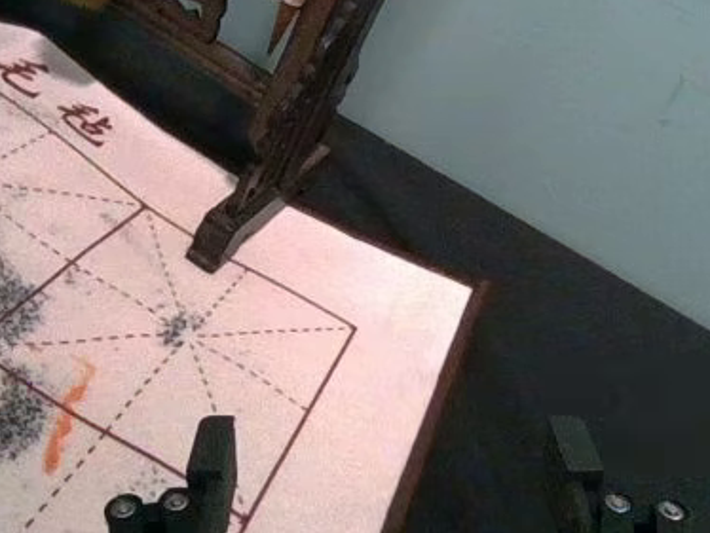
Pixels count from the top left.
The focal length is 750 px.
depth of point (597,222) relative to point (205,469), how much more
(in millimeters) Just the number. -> 276
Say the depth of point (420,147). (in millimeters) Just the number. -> 433
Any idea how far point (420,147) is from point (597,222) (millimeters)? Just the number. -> 110
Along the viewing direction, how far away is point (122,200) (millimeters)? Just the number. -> 304
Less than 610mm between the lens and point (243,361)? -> yes
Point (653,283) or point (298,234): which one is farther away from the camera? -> point (653,283)
